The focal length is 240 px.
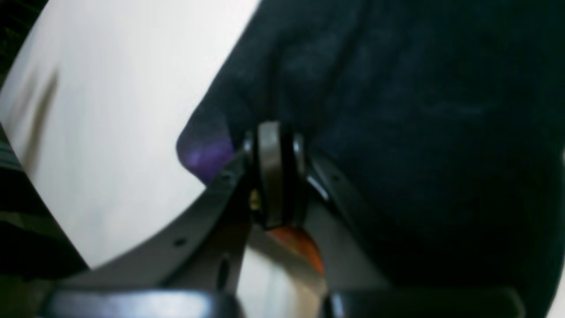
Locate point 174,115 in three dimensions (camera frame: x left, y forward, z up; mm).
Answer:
(94, 209, 38)

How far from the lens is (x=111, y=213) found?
209mm

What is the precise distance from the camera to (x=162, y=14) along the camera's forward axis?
0.254 m

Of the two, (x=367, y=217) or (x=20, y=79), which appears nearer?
(x=367, y=217)

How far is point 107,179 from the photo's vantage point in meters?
0.222

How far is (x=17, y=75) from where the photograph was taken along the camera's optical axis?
14.50 inches

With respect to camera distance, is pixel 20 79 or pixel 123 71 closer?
pixel 123 71

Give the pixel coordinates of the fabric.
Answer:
[419,110]

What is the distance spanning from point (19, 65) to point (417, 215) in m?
0.576

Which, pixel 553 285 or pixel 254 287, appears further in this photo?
pixel 254 287

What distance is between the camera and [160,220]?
187 millimetres

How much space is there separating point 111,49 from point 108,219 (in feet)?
0.639

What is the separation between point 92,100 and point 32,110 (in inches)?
5.27

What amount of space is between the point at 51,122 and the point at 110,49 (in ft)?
0.379

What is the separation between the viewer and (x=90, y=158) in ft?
0.786

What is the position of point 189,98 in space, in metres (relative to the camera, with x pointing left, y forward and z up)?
(0.080, 0.207, 0.052)

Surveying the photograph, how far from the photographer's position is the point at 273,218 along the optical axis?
100mm

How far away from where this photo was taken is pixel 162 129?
0.690 feet
